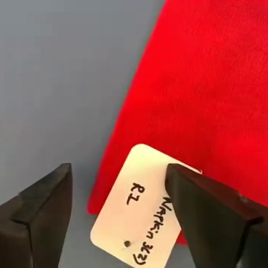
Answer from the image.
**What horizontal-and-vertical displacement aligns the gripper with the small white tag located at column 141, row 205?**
0.8 centimetres to the right; 1.2 centimetres down.

